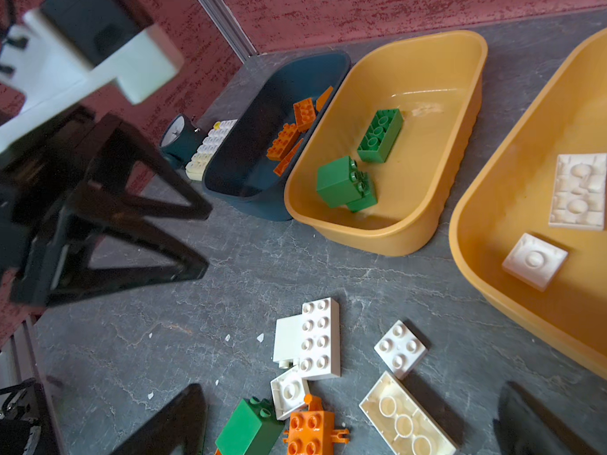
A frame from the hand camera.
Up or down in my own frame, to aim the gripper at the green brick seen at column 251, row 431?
Down.
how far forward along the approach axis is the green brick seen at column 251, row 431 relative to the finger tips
About 8.8 centimeters.
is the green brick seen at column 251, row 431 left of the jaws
Yes
